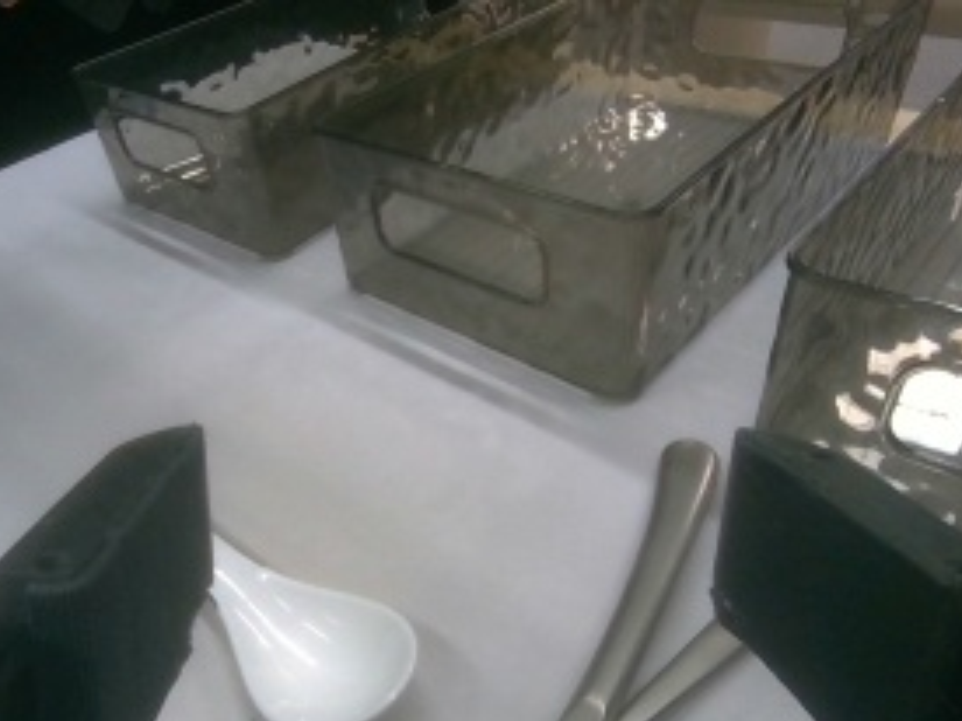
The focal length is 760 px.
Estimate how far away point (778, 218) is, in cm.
30.9
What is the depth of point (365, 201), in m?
0.310
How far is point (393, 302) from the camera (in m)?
0.339
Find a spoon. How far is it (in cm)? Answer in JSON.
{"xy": [320, 642], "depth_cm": 22.1}
